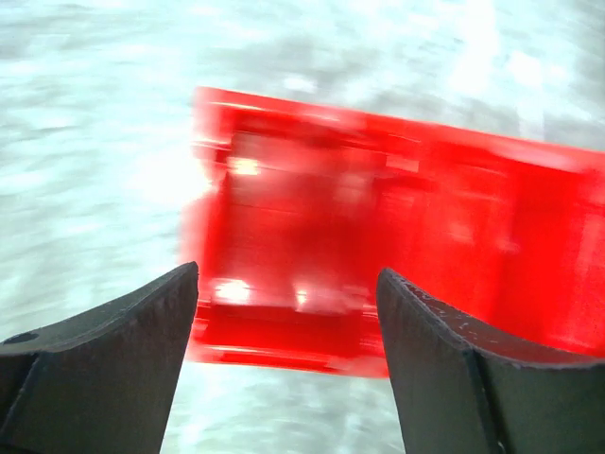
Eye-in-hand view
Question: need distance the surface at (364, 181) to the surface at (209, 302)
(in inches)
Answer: 6.1 inches.

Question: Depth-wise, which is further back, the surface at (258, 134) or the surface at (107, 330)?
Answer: The surface at (258, 134).

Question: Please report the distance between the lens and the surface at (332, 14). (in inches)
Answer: 10.7 inches.

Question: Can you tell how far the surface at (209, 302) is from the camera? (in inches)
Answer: 11.5 inches.

